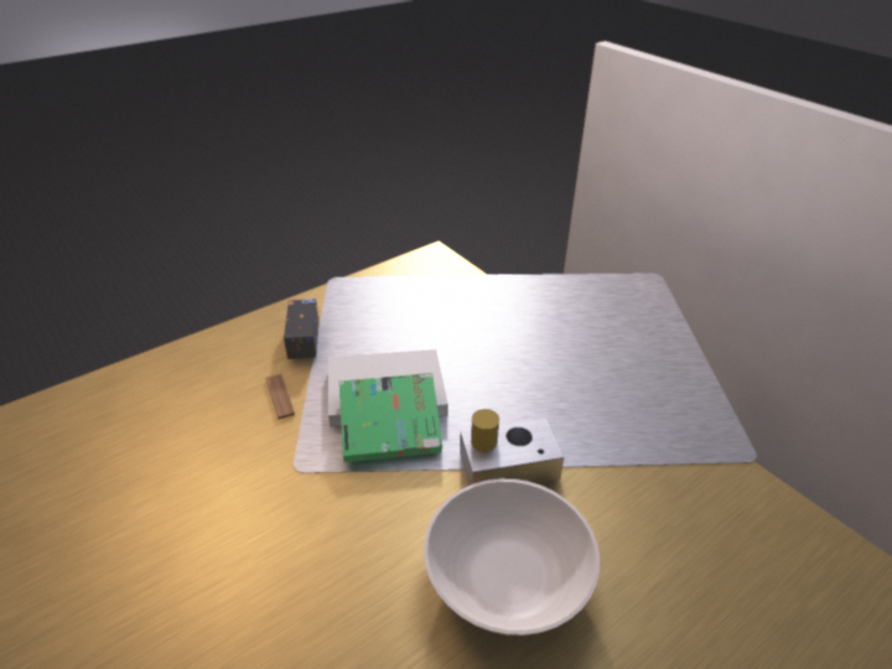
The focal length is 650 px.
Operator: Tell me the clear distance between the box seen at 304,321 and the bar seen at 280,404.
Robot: ~28 mm
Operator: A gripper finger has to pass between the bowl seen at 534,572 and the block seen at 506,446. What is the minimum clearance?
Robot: ~18 mm
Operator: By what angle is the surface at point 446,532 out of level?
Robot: ~53 degrees
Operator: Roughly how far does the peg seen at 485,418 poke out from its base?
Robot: ~32 mm
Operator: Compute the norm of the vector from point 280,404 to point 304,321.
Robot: ~115 mm
